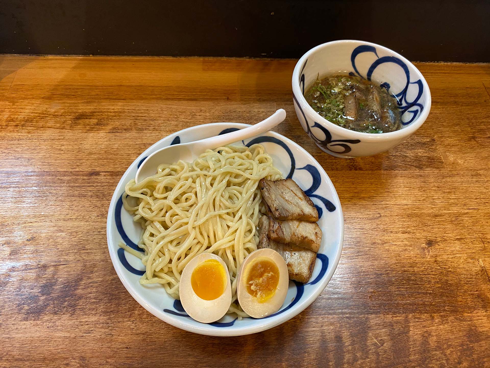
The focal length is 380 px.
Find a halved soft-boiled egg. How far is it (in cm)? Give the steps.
Pixel: (262, 283)
Opposite edges: (257, 317), (267, 248)
Size in pixels = √((267 - 257)² + (317 - 248)²) = 70 px
Real size ≈ 5.6 cm
Depth = focal length · real size / size in pixels = 380 · 5.6 / 70 = 30.4 cm
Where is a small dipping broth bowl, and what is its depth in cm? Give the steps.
Pixel: (368, 70)
Opposite edges: (293, 88), (430, 102)
Size in pixels = √((430 - 293)² + (102 - 88)²) = 138 px
Real size ≈ 14.0 cm
Depth = focal length · real size / size in pixels = 380 · 14.0 / 138 = 38.6 cm
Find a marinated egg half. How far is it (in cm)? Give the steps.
Pixel: (206, 288)
Opposite edges: (205, 253), (206, 323)
Size in pixels = √((206 - 205)² + (323 - 253)²) = 70 px
Real size ≈ 5.4 cm
Depth = focal length · real size / size in pixels = 380 · 5.4 / 70 = 29.3 cm
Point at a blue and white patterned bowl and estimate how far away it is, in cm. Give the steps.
Pixel: (297, 291)
Opposite edges: (116, 272), (338, 201)
Size in pixels = √((338 - 116)² + (272 - 201)²) = 233 px
Real size ≈ 19.6 cm
Depth = focal length · real size / size in pixels = 380 · 19.6 / 233 = 32.0 cm
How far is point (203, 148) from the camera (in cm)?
37.1
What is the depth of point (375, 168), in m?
0.41
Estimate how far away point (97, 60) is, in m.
0.49
